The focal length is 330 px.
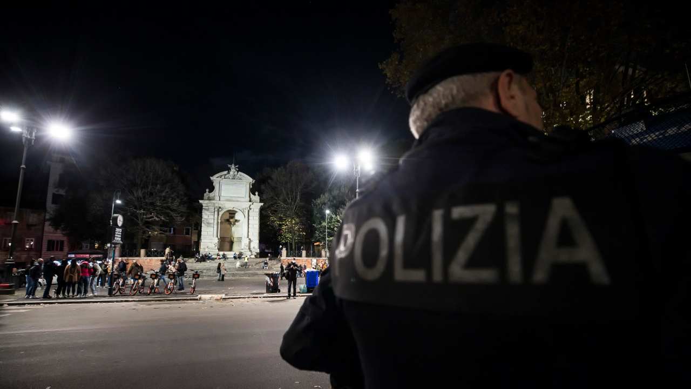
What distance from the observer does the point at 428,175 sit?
3.50ft

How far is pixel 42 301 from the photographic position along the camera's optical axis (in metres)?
14.1

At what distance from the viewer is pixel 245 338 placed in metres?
7.20

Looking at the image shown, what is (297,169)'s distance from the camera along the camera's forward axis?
48.1 m

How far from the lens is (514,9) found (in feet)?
26.0

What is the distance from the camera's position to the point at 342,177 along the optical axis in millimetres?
47031

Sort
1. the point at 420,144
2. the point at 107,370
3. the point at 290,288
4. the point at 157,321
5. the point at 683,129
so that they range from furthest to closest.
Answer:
the point at 290,288, the point at 157,321, the point at 107,370, the point at 683,129, the point at 420,144

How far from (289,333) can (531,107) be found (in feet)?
4.71

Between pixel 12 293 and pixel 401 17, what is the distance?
801 inches

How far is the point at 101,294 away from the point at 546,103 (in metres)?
20.9

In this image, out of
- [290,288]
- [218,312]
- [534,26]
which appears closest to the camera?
[534,26]

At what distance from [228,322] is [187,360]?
3.76 meters

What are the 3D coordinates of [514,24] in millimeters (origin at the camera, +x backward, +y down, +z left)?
(-8133, -4140, -4114)

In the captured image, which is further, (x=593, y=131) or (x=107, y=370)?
(x=593, y=131)

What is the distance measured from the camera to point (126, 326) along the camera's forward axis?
28.5 ft

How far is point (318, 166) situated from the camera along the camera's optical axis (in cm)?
5041

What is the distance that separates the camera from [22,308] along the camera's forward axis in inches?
486

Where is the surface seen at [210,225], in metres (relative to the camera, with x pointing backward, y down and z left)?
(-40.94, 3.81, 16.60)

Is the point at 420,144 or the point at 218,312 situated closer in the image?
the point at 420,144

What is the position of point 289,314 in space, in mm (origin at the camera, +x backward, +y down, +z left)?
(-10664, 3823, 1786)

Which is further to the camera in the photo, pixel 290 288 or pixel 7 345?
pixel 290 288

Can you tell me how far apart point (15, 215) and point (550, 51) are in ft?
71.0

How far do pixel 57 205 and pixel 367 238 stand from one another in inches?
2239
